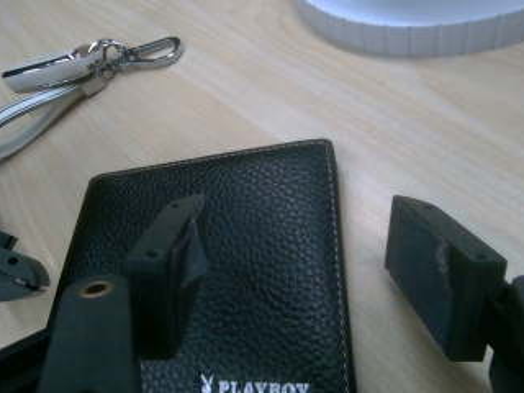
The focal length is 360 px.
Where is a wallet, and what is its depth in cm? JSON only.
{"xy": [266, 344], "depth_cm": 10.6}
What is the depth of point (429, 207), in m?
0.088
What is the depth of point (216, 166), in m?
0.143
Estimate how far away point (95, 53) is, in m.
0.215
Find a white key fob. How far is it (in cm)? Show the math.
Pixel: (59, 69)
Edge pixels: (7, 83), (102, 56)
Apparent span = √((102 − 7)² + (83 − 56)²) = 99 px
Real span ≈ 6.4 cm
Distance from the camera = focal length × real span / apparent span = 360 × 6.4 / 99 = 23.3 cm
